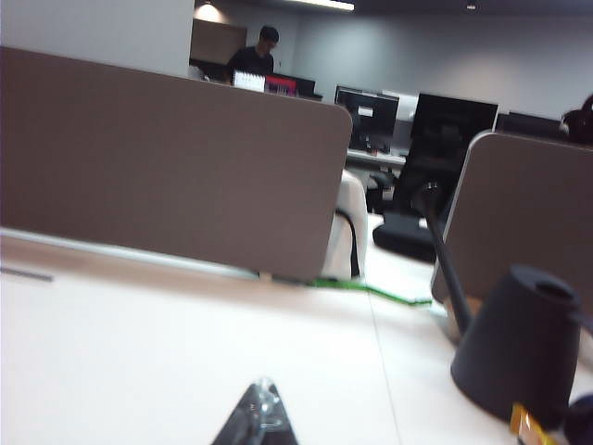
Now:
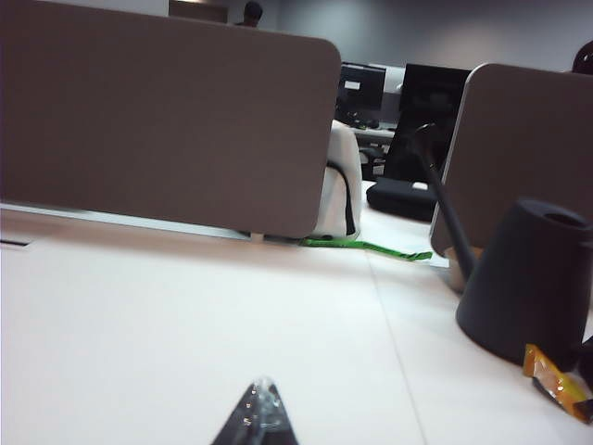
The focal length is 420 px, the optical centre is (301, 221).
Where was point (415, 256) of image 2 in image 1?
[416, 303]
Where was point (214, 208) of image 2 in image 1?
[227, 248]
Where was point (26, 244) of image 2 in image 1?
[49, 277]
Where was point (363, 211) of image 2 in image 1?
[369, 252]
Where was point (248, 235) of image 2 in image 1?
[257, 274]
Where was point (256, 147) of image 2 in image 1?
[269, 195]
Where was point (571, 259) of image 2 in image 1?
[557, 327]
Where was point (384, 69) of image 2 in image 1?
[397, 98]
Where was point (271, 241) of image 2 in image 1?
[279, 281]
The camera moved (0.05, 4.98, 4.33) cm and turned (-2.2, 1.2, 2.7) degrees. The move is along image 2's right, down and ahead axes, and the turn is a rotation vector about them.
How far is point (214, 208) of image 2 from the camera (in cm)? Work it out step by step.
In image 1: (227, 248)
Lens distortion: small
Without the rotation = (227, 248) rotated by (2.2, -1.2, -2.7) degrees = (219, 236)
Shift in y = 236 - 208 = 28 px
Pixels from centre = 236 - 221 = 15 px
Depth = (focal length × move down - pixels from centre × move ahead) / shift = (420 × 4.98 - 15 × 4.33) / 28 = (2091.6 - 64.95) / 28 = 2026.65 / 28 = 72.4 cm
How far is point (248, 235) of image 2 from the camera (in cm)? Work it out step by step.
In image 1: (257, 274)
Lens distortion: small
Without the rotation = (257, 274) rotated by (2.2, -1.2, -2.7) degrees = (250, 260)
Shift in y = 260 - 235 = 25 px
Pixels from centre = 260 - 221 = 39 px
Depth = (focal length × move down - pixels from centre × move ahead) / shift = (420 × 4.98 - 39 × 4.33) / 25 = (2091.6 - 168.87) / 25 = 1922.73 / 25 = 76.9 cm
